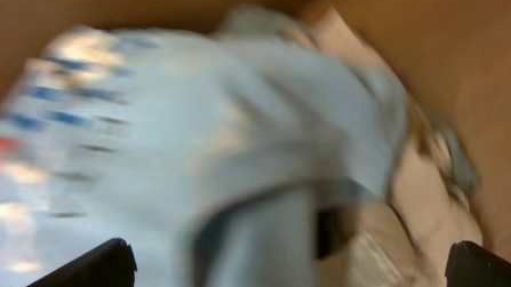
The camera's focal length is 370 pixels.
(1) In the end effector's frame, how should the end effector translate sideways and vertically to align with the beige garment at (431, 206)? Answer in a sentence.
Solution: To center the beige garment at (431, 206) on the tool axis, the gripper moves 0.099 m to the right and 0.089 m down.
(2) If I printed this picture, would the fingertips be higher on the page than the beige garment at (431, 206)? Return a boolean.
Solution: False.
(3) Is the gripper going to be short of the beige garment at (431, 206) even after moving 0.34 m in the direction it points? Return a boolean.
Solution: false
